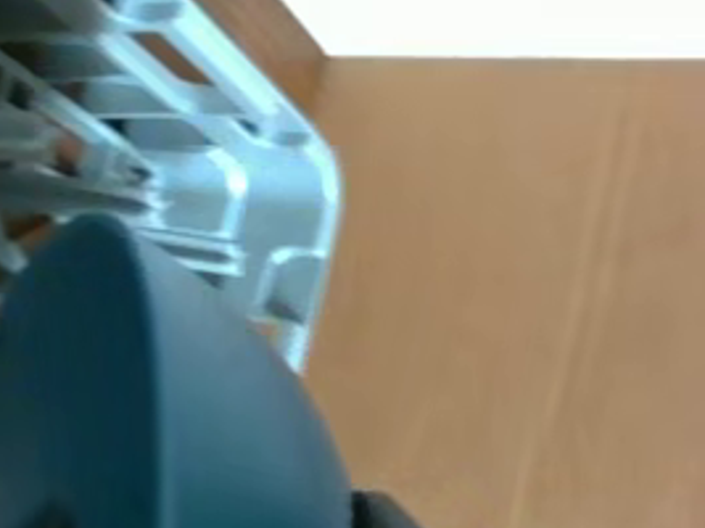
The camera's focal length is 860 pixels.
How far from the surface at 545,151 is the surface at 598,128?
2.8cm

Compute the depth of the surface at 598,128 in camera coordinates.
47.4cm

Are the camera and the surface at 547,91 less than 100cm apart? Yes or no?
Yes

Now find how far the surface at 344,389 is from the surface at 547,91.
19.6cm

From where this photo was taken, how far away is the surface at 339,91?
53.7cm

Camera-to-surface at 458,518 range?
44.0cm

How far is the surface at 545,151 from where the picture was taken?
47.9cm

